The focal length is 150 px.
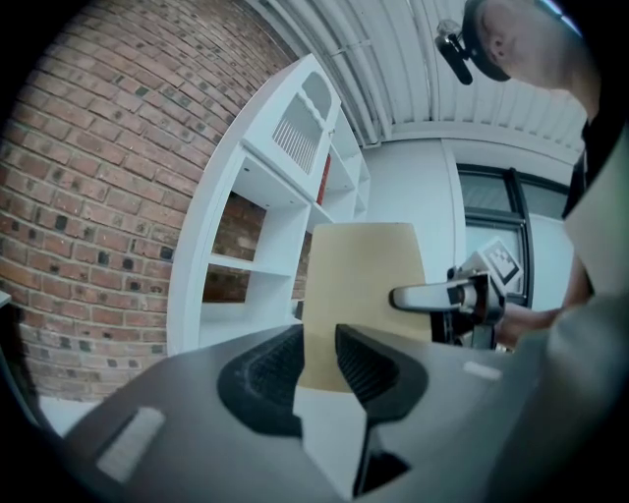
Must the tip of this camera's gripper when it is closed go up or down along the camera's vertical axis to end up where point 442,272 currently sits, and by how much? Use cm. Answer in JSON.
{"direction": "down", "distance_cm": 12.0}

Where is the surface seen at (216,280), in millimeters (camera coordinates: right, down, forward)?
(-407, 117, 524)

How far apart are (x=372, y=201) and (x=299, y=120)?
1188mm

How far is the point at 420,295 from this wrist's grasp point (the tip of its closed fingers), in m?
0.109

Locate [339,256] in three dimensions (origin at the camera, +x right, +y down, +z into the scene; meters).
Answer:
(0.028, 0.007, 0.191)

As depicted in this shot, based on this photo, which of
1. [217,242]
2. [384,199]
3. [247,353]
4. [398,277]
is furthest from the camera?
[384,199]

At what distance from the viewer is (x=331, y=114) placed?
0.524m

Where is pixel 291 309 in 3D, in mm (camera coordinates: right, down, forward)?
(-145, 322, 775)

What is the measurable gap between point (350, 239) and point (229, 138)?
0.452 m

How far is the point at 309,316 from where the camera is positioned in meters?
0.166

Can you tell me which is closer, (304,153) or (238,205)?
(304,153)

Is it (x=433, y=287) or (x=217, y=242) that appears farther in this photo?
(x=217, y=242)

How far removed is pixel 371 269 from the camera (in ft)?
0.580

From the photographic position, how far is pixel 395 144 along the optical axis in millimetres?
1438

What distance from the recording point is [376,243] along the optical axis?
193mm

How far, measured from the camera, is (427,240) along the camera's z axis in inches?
43.51

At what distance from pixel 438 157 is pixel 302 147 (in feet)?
5.541

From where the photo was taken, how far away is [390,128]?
121.9 cm

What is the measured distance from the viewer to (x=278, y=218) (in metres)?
0.559

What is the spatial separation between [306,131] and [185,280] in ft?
1.821

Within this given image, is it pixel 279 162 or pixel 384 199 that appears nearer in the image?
pixel 279 162

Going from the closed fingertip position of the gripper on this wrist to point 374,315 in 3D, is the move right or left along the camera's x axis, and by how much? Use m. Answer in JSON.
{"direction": "right", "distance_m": 0.056}

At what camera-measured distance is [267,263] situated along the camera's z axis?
0.532 metres

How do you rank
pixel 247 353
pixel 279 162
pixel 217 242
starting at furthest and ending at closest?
pixel 217 242, pixel 279 162, pixel 247 353

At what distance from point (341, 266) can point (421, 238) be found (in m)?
1.285

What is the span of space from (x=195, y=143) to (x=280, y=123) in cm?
34.7

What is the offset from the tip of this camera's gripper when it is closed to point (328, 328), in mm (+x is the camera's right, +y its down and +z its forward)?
(4, 34, 45)
